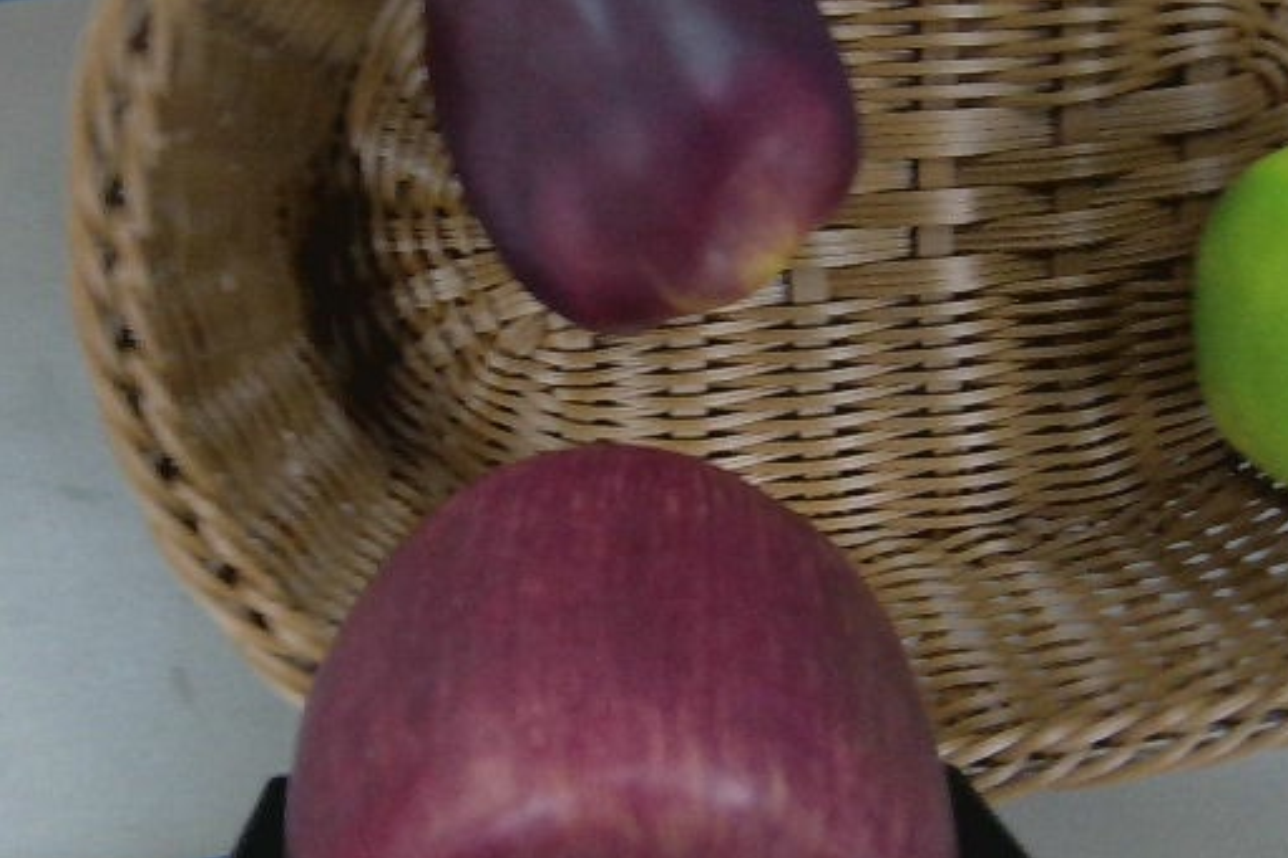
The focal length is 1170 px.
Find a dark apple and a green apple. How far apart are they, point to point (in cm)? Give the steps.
Dark apple: at (620, 748), depth ~ 11.8 cm
Green apple: at (1256, 300), depth ~ 24.4 cm
Difference across the image ~ 15.4 cm
Depth difference = 24.4 - 11.8 = 12.6 cm
Straight-line distance = sqrt(difference across the image**2 + depth difference**2) = sqrt(15.4**2 + 12.6**2) = 19.9 cm
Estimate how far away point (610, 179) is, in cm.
21.1
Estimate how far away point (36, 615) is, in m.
0.300
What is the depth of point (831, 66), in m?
0.218
